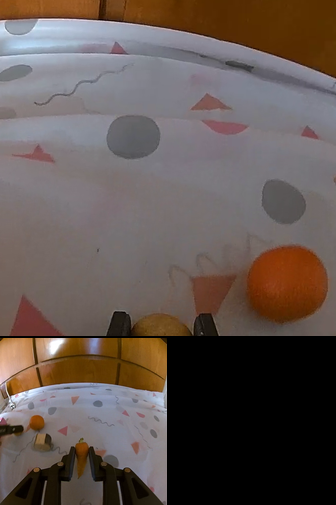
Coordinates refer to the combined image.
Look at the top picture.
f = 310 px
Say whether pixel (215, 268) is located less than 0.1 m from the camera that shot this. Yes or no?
no
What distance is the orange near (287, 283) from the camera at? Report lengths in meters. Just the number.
0.118
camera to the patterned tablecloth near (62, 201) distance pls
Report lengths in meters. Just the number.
0.152
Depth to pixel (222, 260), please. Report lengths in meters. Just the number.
0.152
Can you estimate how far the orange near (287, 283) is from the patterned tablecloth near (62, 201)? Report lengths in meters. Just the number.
0.115
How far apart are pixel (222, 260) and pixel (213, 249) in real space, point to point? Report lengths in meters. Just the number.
0.007
